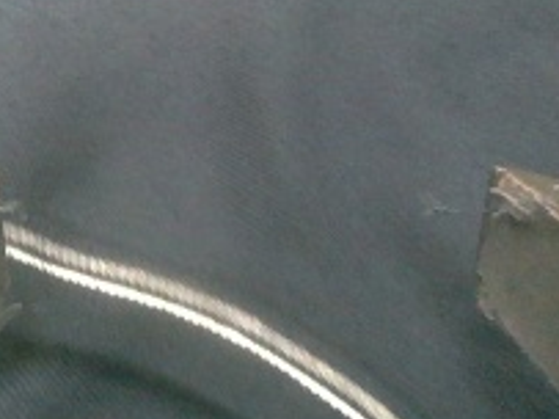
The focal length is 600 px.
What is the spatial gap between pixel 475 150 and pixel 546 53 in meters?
0.061

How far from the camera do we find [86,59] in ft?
0.597

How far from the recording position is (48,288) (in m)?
0.134

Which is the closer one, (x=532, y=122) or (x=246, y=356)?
(x=246, y=356)

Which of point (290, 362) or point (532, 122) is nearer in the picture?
point (290, 362)

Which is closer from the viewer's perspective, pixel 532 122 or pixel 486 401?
pixel 486 401

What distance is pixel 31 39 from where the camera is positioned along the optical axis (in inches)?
7.06

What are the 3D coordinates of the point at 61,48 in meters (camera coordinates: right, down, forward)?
(-0.070, -0.052, 0.181)

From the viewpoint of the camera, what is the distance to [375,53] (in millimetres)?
214

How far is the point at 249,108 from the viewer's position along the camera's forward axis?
188mm

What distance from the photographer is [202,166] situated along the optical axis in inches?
6.89

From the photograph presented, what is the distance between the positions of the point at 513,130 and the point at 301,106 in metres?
0.069

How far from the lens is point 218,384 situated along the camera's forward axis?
141 mm

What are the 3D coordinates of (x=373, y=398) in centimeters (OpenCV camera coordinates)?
(2.0, 4.2, 14.4)

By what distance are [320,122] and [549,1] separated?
0.397ft

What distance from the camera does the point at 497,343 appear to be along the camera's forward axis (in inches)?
6.16
